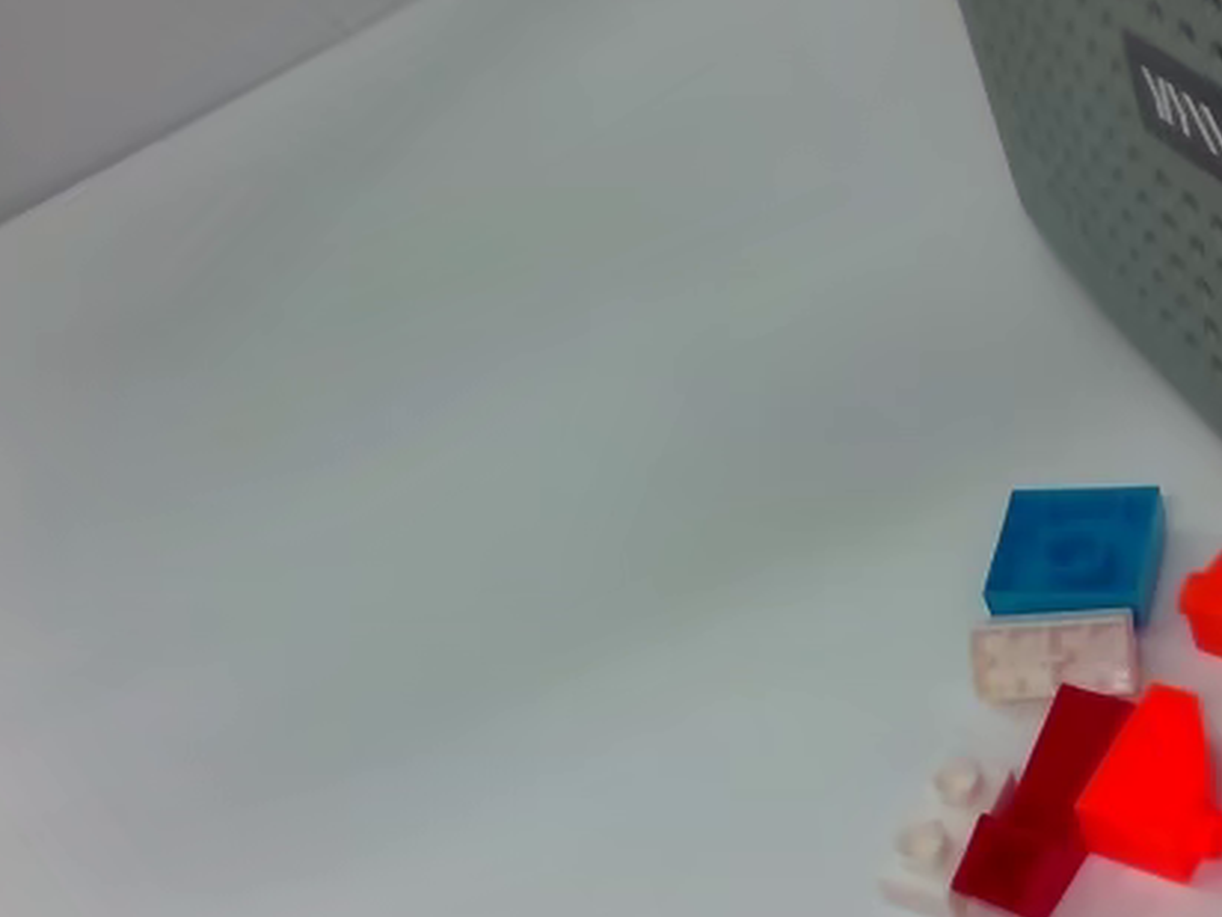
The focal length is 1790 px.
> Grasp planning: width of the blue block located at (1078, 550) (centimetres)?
About 3.3 cm, judging by the image.
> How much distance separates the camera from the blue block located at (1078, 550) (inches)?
Roughly 15.0 in from the viewpoint.
